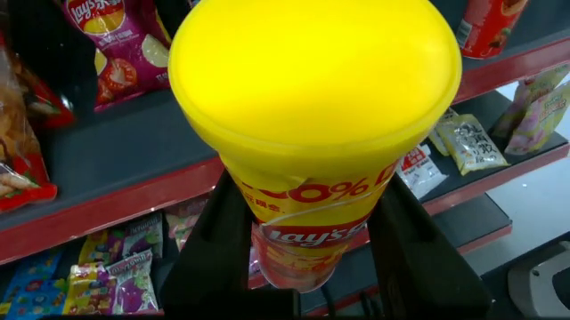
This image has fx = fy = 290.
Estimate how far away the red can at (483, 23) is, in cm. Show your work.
Real size ~ 6.3 cm
Endpoints: (465, 16), (509, 33)
Size in pixels = sqrt((509 - 465)**2 + (33 - 16)**2) = 47 px
Distance = focal length * real size / size in pixels = 290 * 6.3 / 47 = 38.9 cm
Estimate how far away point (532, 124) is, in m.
0.72
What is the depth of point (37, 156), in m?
0.35
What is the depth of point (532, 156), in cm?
79.4
